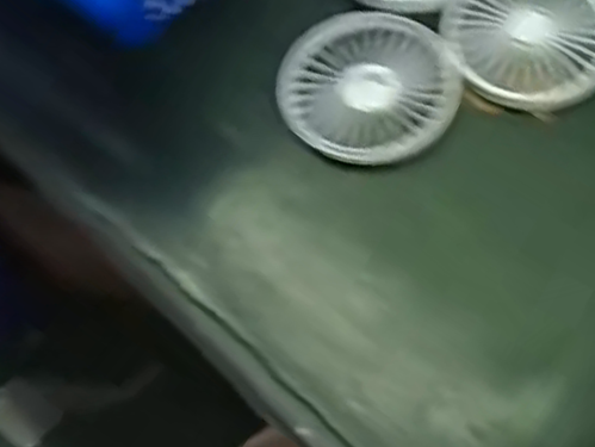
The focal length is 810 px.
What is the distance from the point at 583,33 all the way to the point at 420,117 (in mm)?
102

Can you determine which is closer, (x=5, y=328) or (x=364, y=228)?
(x=364, y=228)

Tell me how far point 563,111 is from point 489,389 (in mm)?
153

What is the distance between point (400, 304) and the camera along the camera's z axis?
0.38 metres

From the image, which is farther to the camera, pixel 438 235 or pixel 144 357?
pixel 144 357

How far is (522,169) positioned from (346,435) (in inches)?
6.30

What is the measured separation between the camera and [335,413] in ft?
1.19

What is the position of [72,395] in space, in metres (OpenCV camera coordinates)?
(-0.307, 0.237, 1.152)

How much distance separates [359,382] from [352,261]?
0.06 metres

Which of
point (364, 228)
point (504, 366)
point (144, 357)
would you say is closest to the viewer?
point (504, 366)

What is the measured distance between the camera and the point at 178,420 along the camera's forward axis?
1.14 metres

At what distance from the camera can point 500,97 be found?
0.41 metres

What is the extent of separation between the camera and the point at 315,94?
0.43 metres

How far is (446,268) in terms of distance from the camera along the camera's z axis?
0.39 meters

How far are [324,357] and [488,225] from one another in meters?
0.10

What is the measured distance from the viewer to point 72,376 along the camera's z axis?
1.15m

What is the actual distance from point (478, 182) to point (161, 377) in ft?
2.69

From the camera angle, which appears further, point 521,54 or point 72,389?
point 72,389

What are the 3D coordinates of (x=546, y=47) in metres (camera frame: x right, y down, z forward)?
(0.132, -0.094, 0.419)

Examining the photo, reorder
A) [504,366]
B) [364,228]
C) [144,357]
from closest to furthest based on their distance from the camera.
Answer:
1. [504,366]
2. [364,228]
3. [144,357]

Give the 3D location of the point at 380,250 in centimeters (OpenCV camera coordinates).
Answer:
(4.1, 1.3, 39.5)

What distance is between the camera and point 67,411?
1154 mm

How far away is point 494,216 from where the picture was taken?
15.56 inches
